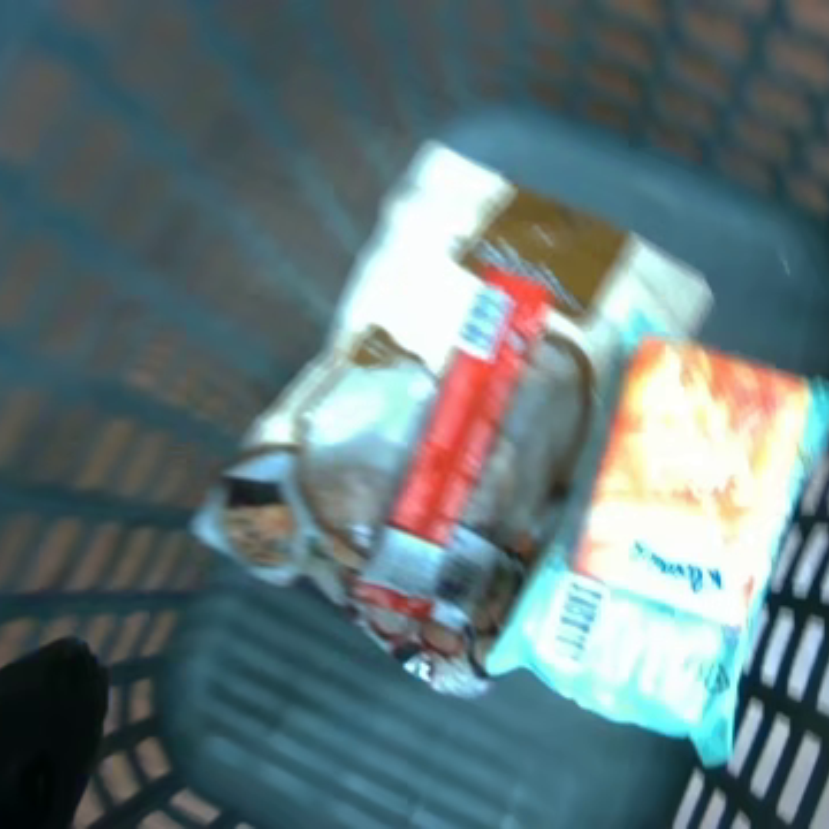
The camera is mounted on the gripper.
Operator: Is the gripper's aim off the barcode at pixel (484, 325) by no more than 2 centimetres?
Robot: No.
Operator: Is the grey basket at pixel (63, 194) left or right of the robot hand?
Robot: Easy: left.
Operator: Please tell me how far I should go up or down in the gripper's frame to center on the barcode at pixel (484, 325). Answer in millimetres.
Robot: In gripper coordinates, the vertical correction needed to align with the barcode at pixel (484, 325) is 40 millimetres down.
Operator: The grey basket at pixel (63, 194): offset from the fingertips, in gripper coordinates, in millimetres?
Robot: The gripper should go 108 millimetres left, 39 millimetres up and 126 millimetres forward.
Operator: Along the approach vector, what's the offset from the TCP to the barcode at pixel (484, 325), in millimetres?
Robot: That'd be 252 millimetres.
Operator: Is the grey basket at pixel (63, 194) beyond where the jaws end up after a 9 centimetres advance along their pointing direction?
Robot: Yes.
